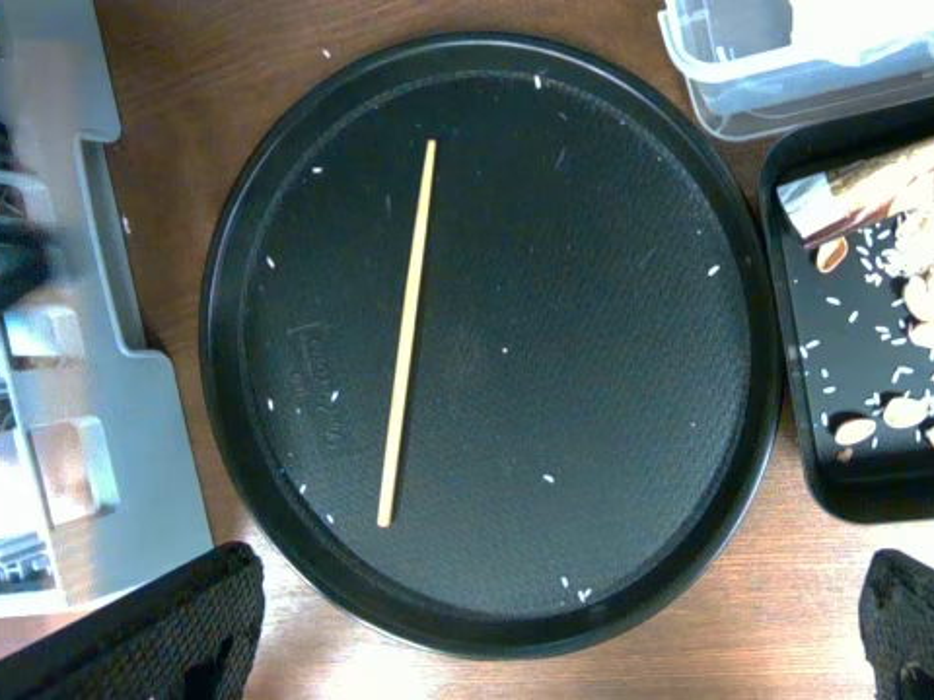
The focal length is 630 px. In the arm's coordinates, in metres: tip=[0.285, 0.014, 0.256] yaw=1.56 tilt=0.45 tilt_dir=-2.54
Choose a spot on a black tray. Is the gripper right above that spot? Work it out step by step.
Black tray: pixel (899, 483)
Spot straight below the gripper: (689, 383)
Gap right in the image ≈ 0.106 m
Gap up in the image ≈ -0.046 m
Image right, in the arm's axes = (cos(yaw), sin(yaw)) = (cos(1.56), sin(1.56)) = (0.011, 1.000)
Image up, in the arm's axes = (-sin(yaw), cos(yaw)) = (-1.000, 0.011)
Move = gap right × image right + gap up × image up = 0.106 × (0.011, 1.000) + (-0.046) × (-1.000, 0.011) = (0.047, 0.105) m
New position = tip + move = (0.285, 0.014) + (0.047, 0.105) = (0.332, 0.119) m
Distance to move = √(0.047² + 0.105²) = 0.115 m
Lined up (within 0.02 m)? 0.115 ≥ 0.02, so no
